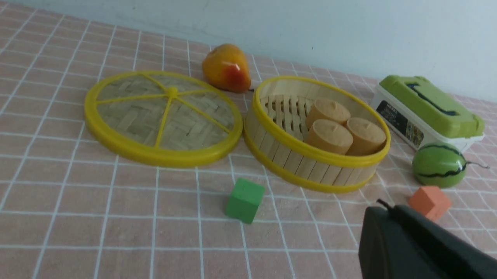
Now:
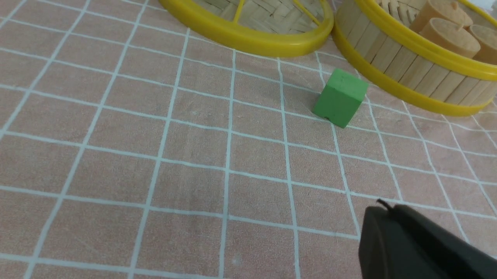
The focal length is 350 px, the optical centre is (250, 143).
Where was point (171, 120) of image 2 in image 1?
[102, 248]
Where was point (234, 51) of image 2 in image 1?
[158, 169]
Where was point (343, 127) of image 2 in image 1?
[250, 223]
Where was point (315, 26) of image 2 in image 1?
[225, 135]
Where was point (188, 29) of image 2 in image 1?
[116, 157]
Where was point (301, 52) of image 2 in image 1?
[216, 159]
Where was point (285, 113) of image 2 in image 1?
[202, 220]
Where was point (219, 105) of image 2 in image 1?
[144, 224]
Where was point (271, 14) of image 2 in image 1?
[187, 134]
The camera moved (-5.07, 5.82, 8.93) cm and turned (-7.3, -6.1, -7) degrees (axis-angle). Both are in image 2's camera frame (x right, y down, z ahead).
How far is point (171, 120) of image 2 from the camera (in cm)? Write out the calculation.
Match in image 1: (102, 248)
Lens distortion: small
With the camera's turn undone = (102, 248) rotated by (7.3, 6.1, 7) degrees = (139, 183)
Shift in y = 183 - 120 = 63 px
Pixels from centre = 183 - 143 = 40 px
Depth = (focal length * move down - pixels from centre * move ahead) / shift = (350 * 5.82 - 40 * 8.93) / 63 = (2037 - 357.2) / 63 = 1679.8 / 63 = 26.7 cm
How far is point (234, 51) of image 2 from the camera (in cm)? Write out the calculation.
Match in image 1: (158, 169)
Lens distortion: small
With the camera's turn undone = (158, 169) rotated by (7.3, 6.1, 7) degrees = (197, 115)
Shift in y = 115 - 51 = 64 px
Pixels from centre = 115 - 143 = -28 px
Depth = (focal length * move down - pixels from centre * move ahead) / shift = (350 * 5.82 - (-28) * 8.93) / 64 = (2037 - (-250.04)) / 64 = 2287.04 / 64 = 35.7 cm
